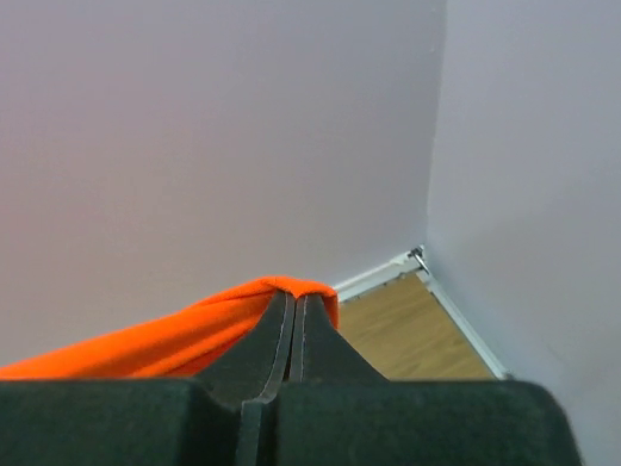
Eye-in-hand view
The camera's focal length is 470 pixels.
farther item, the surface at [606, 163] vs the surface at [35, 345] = The surface at [35, 345].
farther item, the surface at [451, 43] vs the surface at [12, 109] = The surface at [451, 43].
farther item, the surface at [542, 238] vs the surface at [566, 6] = The surface at [542, 238].
